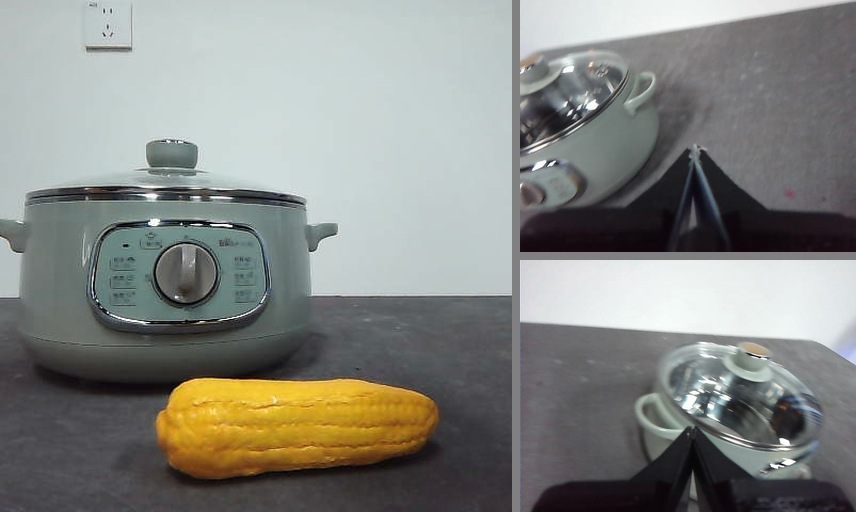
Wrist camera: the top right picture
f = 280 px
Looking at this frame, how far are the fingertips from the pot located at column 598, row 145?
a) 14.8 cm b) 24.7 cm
b

